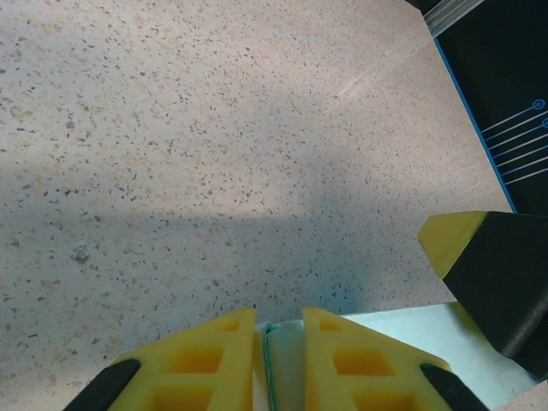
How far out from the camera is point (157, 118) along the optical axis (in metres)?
0.212

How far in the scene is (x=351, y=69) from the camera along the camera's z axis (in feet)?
1.299

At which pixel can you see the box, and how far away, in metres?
[282, 364], 0.085 metres

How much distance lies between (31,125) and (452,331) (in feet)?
0.718

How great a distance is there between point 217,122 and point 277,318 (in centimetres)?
14.2

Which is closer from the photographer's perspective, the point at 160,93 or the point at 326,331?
the point at 326,331

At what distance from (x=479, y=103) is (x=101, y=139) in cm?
70.2

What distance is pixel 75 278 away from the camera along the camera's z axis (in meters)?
0.154

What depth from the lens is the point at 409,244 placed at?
0.335m

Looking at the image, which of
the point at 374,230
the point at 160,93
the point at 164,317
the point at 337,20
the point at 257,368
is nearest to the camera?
the point at 257,368

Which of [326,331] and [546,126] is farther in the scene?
[546,126]

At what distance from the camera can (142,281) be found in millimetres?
172

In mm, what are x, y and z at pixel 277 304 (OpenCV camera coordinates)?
(3, 64, 216)

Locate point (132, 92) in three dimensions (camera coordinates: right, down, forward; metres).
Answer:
(-0.089, -0.070, 0.208)

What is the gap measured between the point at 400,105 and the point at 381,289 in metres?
0.271

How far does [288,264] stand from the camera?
0.234 metres

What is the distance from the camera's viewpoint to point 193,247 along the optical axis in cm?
19.6

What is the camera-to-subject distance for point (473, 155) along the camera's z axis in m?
0.547
